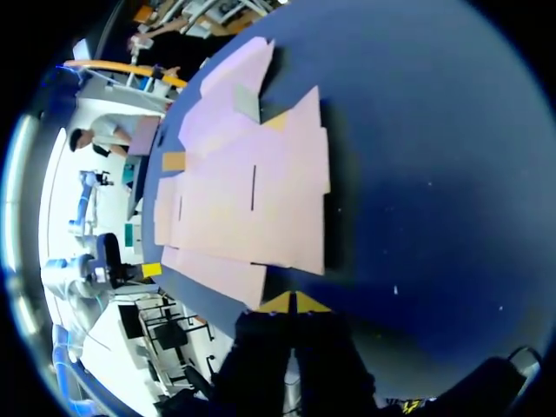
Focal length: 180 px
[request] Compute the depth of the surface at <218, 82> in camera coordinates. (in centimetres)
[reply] approx. 25.5 cm
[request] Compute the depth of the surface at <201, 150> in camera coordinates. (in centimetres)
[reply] approx. 24.3 cm
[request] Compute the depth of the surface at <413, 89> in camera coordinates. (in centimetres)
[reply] approx. 8.3 cm
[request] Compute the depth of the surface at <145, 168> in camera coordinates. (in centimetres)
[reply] approx. 99.3 cm
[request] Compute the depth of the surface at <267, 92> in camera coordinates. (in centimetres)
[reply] approx. 17.0 cm
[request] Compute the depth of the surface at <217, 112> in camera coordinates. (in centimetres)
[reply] approx. 23.1 cm
